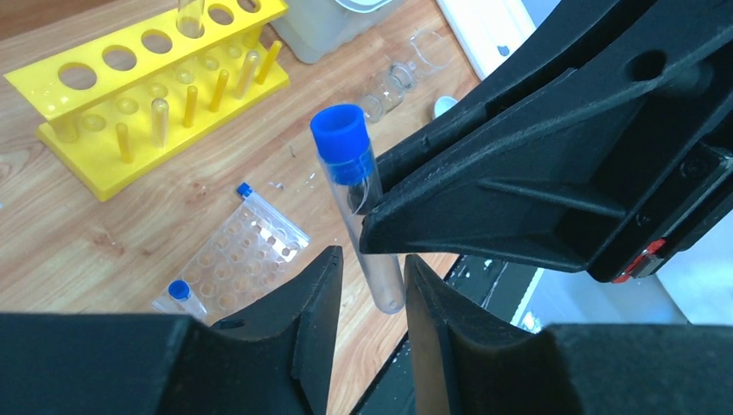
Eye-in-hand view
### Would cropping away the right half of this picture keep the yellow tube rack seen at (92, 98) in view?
yes

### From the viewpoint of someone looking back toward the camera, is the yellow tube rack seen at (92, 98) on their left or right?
right

